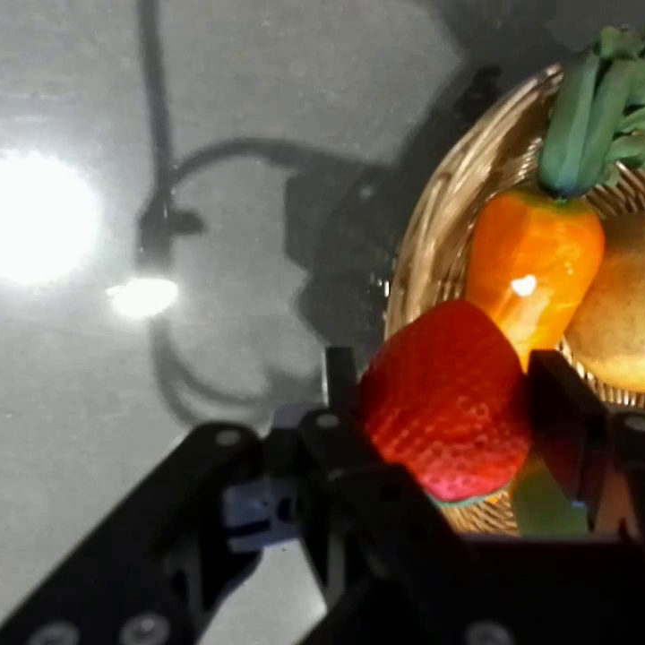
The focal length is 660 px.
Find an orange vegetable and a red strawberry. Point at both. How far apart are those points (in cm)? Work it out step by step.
Orange vegetable: at (539, 240), depth ≈ 20.1 cm
Red strawberry: at (444, 379), depth ≈ 14.9 cm
Offset in the image plane ≈ 5.4 cm
Depth offset = 20.1 − 14.9 = 5.2 cm
Straight-line distance = √(offset in the image plane² + depth offset²) = √(5.4² + 5.2²) = 7.5 cm
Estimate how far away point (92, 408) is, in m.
0.255
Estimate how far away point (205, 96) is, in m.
0.226
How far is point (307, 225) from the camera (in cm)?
24.6
